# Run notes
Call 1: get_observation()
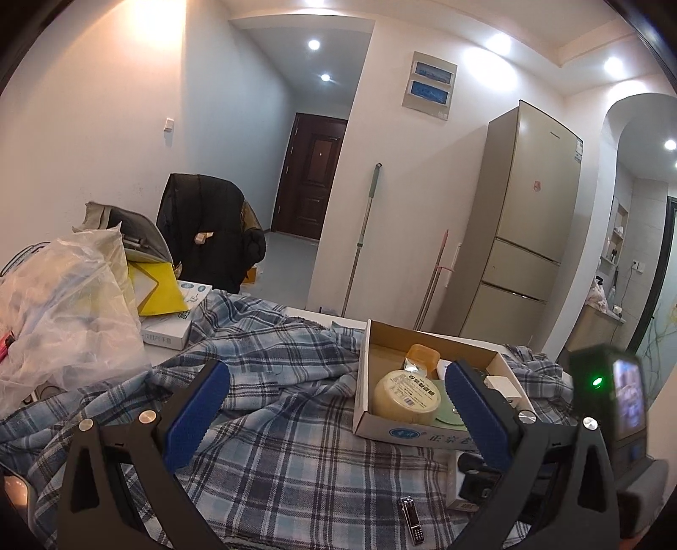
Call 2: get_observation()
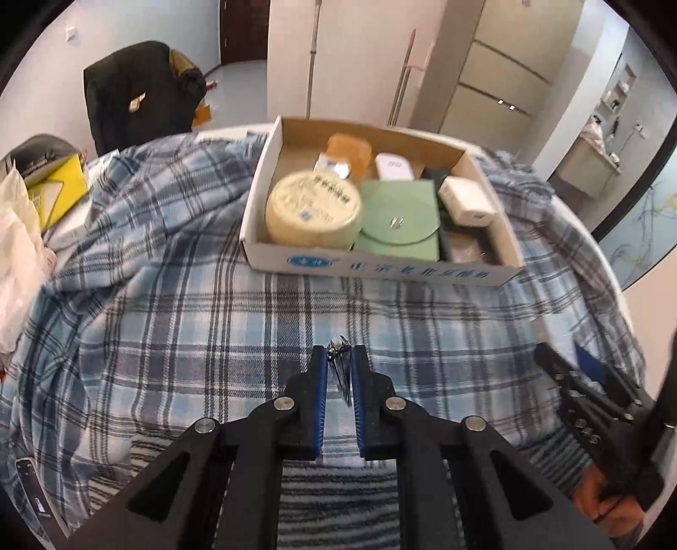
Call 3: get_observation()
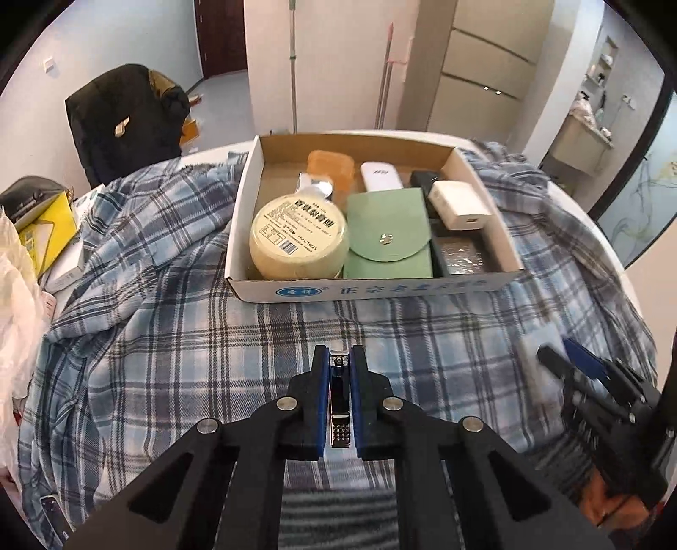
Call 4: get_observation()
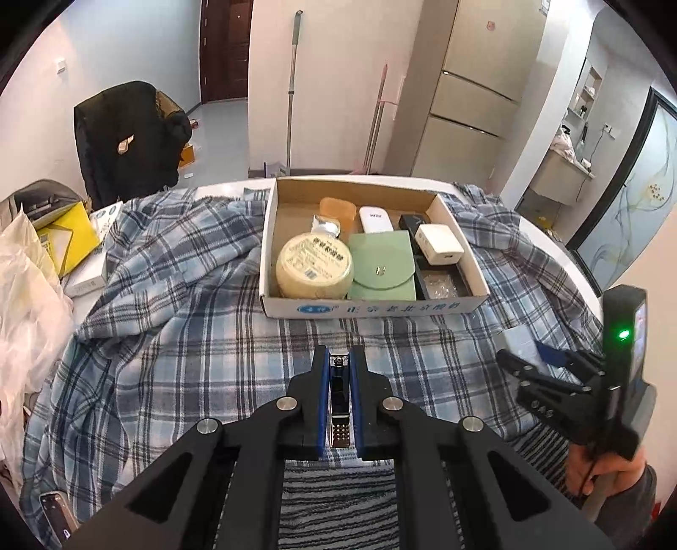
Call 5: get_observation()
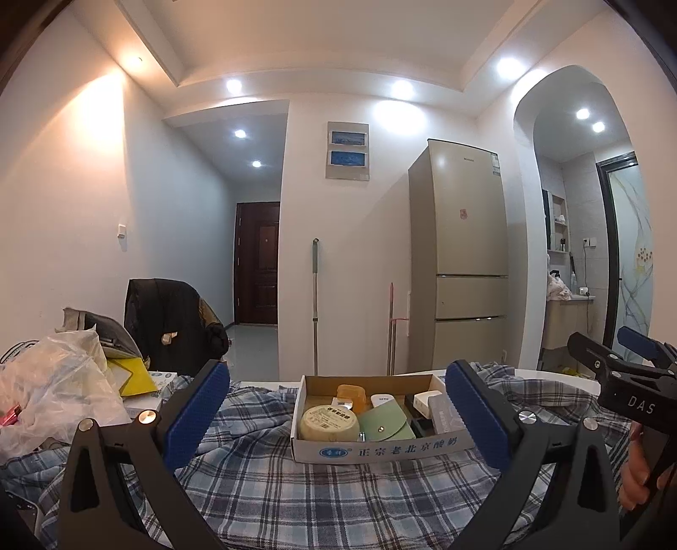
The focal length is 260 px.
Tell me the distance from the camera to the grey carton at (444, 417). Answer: About 0.29 meters.
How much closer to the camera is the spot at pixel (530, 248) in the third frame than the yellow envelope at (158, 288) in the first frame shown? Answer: 0.07 meters.
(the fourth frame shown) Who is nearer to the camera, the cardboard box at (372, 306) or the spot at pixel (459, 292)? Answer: The cardboard box at (372, 306).
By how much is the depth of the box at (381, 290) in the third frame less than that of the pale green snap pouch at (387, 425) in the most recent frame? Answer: 0.12 meters.
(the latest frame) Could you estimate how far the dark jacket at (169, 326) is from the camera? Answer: About 1.24 meters.
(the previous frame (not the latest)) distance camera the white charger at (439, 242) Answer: About 0.29 meters.
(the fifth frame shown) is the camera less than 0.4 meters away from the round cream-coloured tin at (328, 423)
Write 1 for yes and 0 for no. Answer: 1
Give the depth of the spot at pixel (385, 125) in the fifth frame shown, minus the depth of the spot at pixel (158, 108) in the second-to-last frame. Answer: 0.98 meters.
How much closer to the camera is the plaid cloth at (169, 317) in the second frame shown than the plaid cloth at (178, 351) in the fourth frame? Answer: 0.04 meters.
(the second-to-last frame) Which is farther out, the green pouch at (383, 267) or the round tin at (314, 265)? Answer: The green pouch.
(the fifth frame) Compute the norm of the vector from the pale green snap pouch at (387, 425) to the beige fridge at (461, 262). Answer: About 1.27 meters.
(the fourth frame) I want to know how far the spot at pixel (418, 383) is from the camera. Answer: About 0.23 meters.
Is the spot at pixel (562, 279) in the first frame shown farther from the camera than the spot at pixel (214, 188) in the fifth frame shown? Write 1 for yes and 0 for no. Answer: 0
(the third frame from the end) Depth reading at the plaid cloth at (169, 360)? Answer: About 0.17 meters.
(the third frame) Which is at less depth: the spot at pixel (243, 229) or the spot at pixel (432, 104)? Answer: The spot at pixel (243, 229).
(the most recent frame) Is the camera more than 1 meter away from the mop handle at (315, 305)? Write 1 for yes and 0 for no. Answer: 1
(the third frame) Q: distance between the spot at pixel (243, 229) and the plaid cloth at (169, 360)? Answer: About 0.12 meters.
